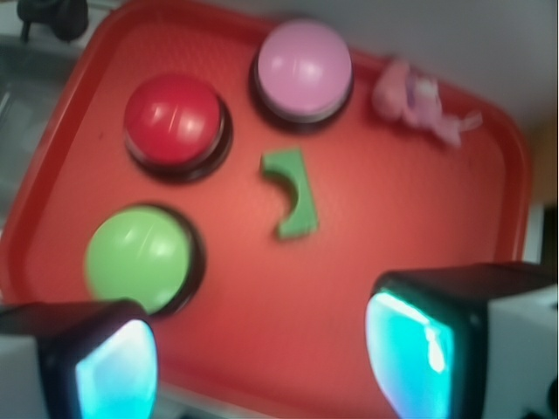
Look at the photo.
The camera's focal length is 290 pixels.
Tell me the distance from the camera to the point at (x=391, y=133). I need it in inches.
9.7
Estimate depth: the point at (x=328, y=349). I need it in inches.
8.6
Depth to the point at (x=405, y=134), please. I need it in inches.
9.7
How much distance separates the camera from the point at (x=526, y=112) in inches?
9.0
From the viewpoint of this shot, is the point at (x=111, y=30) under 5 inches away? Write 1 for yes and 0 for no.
0
